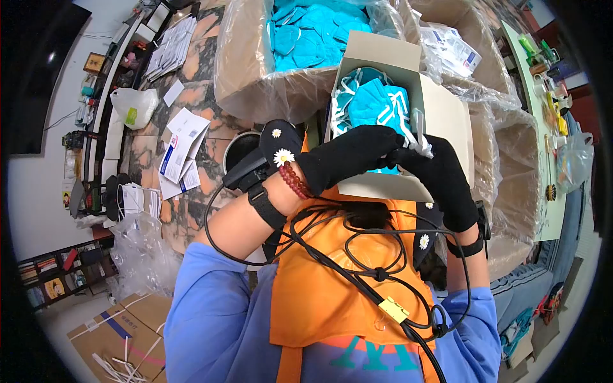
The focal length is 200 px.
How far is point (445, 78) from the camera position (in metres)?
0.391

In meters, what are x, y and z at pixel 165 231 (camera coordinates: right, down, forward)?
(-0.978, 0.299, 1.068)

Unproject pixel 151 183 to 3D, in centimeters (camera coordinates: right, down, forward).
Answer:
(-112.0, -3.5, 107.6)

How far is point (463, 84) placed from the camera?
0.376 meters

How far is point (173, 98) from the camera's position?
100.9 centimetres

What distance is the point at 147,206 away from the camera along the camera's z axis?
967mm

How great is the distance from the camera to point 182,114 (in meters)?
0.970

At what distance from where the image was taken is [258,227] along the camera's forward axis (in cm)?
25.2

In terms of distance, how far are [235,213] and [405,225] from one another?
1.236 feet

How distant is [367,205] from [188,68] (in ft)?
4.687

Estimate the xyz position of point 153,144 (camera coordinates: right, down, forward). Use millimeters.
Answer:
(-1094, -310, 1049)

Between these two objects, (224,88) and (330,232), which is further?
(224,88)

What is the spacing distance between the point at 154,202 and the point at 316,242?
47.95 inches

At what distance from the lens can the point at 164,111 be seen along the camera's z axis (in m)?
1.033

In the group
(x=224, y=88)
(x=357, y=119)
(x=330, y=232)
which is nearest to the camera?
(x=330, y=232)

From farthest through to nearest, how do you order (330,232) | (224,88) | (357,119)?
(224,88)
(357,119)
(330,232)

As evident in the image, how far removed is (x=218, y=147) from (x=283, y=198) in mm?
950

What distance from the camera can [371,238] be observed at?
347mm

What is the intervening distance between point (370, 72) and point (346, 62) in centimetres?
6.6

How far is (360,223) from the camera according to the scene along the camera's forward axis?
1.449ft

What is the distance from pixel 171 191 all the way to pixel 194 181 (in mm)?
193

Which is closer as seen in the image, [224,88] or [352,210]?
[352,210]

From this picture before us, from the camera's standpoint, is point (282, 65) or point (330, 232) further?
point (282, 65)
